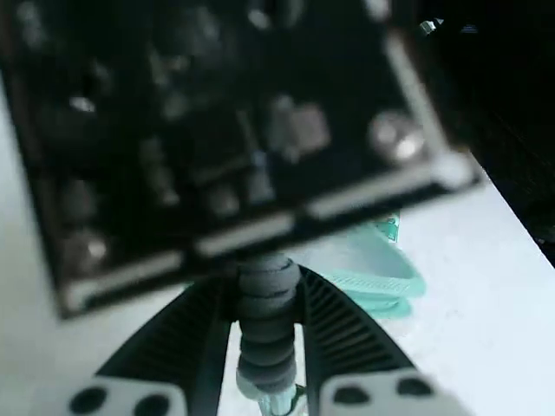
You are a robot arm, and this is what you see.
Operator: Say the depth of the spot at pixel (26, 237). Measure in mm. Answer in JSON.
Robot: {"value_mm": 257}
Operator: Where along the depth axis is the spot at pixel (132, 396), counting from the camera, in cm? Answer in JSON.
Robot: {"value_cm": 7.1}
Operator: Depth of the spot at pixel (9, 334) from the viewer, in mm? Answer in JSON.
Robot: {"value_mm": 230}
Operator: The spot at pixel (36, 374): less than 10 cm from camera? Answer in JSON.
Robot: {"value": false}
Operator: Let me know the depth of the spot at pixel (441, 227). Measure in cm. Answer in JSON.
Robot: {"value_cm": 43.4}
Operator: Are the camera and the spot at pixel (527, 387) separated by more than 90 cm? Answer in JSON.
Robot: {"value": false}
